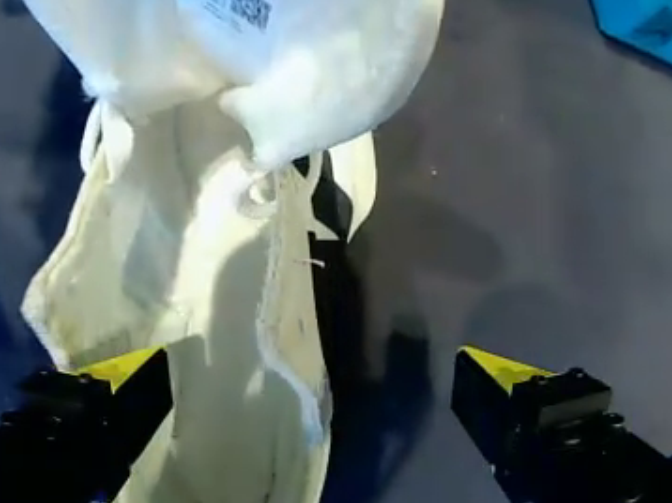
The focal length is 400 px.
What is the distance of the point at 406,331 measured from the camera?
194mm

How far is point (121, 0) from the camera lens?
0.060 meters

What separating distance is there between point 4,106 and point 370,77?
0.850 ft

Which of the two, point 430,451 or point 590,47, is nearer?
point 430,451

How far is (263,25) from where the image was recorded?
0.070m

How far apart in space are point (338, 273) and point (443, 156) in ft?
0.269

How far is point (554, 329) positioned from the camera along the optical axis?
20.2cm

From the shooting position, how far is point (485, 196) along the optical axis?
200 mm

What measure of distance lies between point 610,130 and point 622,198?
4.6 centimetres

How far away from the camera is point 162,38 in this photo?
0.078m

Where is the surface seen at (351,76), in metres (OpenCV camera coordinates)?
(0.003, -0.026, 0.054)

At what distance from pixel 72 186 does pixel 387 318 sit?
18.2cm

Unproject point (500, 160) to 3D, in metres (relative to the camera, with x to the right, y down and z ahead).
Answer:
(0.092, -0.049, 0.202)

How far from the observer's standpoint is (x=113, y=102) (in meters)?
0.080

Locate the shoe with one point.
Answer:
[220, 406]

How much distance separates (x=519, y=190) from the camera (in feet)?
0.665

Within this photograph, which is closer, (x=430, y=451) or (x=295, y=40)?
(x=295, y=40)

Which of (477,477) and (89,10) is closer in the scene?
(89,10)
